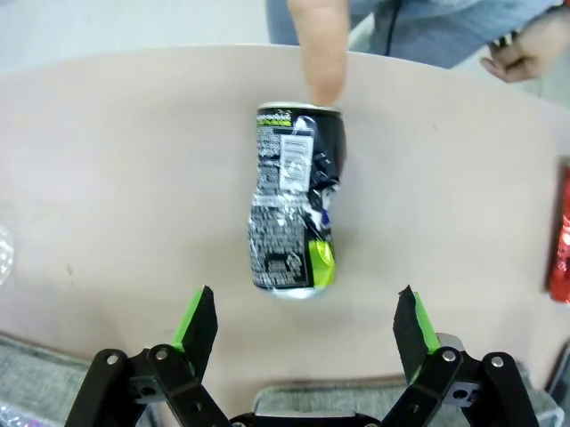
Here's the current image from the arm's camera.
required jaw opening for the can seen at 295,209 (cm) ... 4.3
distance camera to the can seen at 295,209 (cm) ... 17.7
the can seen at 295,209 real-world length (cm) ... 10.3
